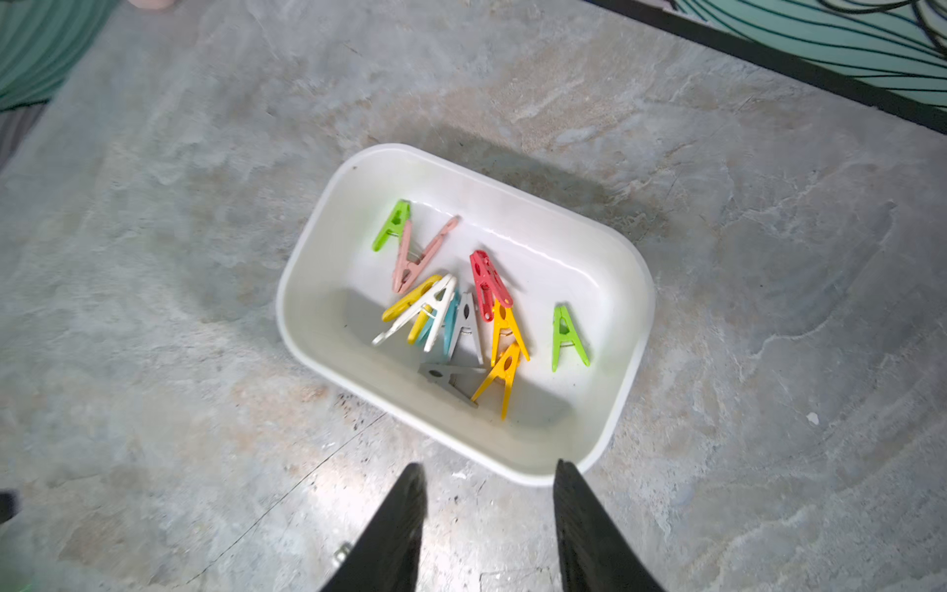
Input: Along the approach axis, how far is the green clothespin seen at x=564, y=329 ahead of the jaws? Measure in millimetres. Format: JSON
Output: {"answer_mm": 172}
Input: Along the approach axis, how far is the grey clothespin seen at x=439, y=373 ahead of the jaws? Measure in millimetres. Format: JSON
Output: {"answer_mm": 155}
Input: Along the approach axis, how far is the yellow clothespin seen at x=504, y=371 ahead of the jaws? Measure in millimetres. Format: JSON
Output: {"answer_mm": 151}
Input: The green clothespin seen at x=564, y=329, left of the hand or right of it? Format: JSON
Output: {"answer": "right"}
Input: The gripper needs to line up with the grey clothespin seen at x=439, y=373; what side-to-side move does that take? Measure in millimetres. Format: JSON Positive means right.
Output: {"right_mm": -37}
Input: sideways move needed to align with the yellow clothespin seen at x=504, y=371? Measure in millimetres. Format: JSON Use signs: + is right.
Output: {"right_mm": 17}
